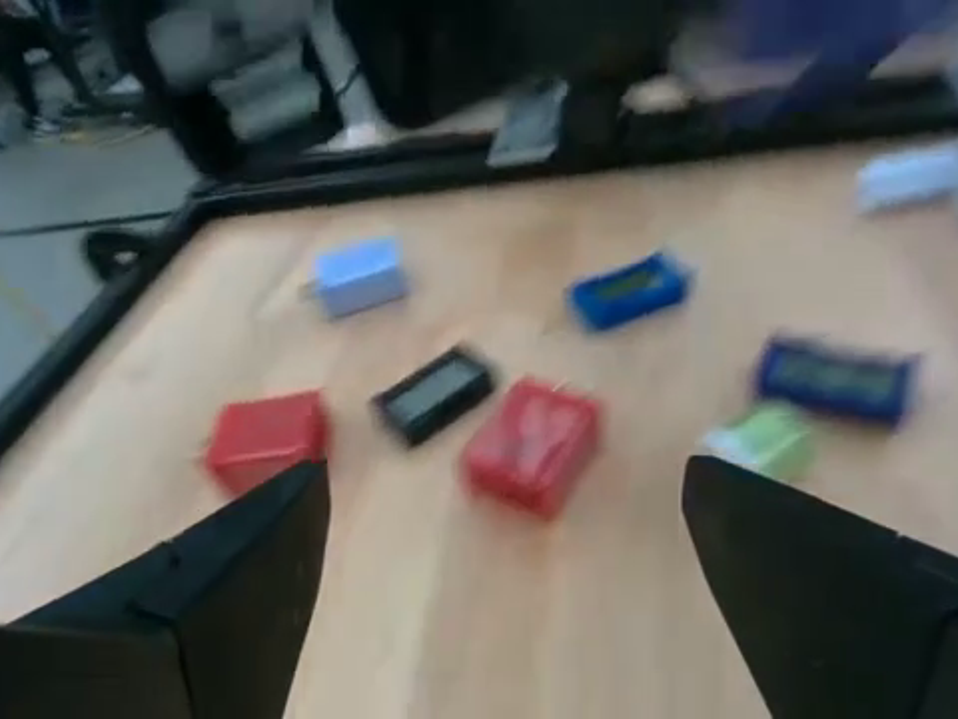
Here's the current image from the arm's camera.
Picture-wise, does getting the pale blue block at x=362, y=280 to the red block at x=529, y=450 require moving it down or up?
Down.
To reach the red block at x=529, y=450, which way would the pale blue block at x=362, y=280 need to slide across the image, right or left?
Right.
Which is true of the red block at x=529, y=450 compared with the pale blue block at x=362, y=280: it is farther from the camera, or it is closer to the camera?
Closer.
